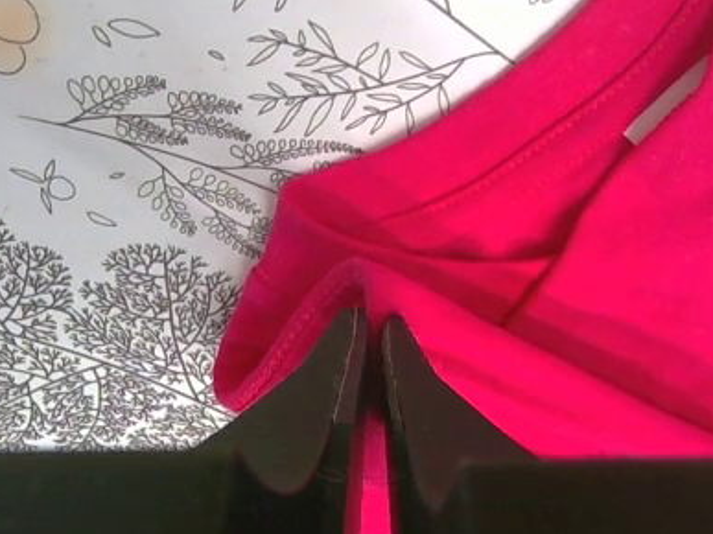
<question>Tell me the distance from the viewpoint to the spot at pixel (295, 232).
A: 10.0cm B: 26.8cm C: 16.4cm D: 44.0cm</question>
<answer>C</answer>
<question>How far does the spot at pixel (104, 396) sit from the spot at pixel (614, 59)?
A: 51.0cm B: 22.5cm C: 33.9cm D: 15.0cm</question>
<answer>D</answer>
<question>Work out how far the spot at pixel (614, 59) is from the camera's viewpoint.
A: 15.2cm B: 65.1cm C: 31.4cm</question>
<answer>A</answer>
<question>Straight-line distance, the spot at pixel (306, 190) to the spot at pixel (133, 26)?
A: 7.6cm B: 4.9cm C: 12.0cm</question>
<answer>B</answer>
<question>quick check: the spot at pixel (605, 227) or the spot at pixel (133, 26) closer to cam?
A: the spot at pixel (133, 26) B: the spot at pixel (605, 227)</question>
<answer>A</answer>
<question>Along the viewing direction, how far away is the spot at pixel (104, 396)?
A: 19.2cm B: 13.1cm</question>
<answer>A</answer>
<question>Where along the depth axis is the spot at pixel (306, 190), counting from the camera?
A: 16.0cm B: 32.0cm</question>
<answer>A</answer>
